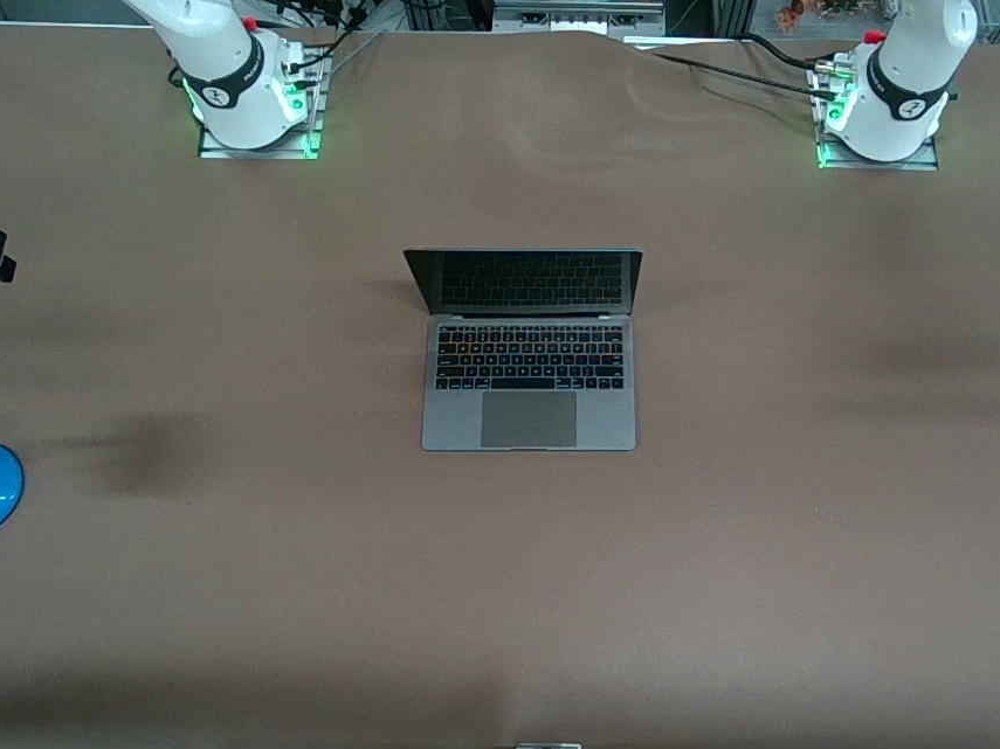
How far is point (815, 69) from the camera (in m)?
1.293
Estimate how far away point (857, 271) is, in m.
1.182
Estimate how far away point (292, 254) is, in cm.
119.3
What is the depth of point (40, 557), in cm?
104.4
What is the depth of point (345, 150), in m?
1.256
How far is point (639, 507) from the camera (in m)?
1.067
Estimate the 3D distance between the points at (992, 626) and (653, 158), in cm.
85.2
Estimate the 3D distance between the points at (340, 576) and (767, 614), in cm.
57.8
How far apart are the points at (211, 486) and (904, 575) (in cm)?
97.0
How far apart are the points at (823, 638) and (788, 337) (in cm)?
43.9
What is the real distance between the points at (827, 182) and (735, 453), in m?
0.490
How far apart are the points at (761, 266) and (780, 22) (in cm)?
136.1
